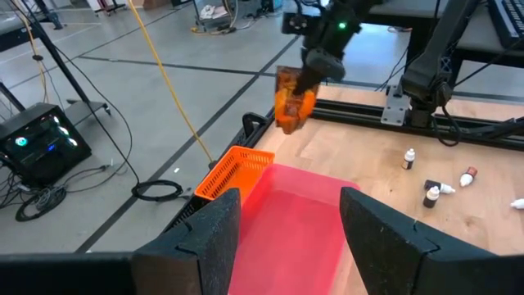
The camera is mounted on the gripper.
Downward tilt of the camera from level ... 41 deg
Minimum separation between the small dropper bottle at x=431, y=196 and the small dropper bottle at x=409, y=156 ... 8 cm
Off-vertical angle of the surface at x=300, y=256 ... 88 deg
